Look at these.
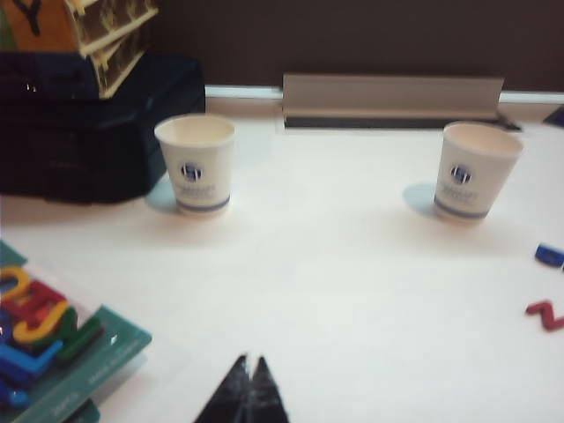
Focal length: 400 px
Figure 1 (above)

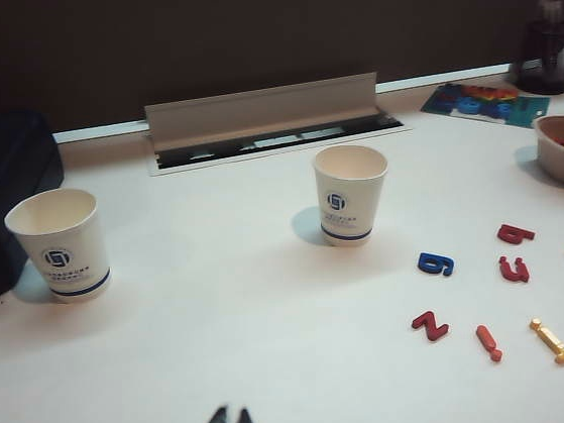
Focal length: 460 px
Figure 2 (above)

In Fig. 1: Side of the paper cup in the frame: right.
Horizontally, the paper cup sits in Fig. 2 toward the left.
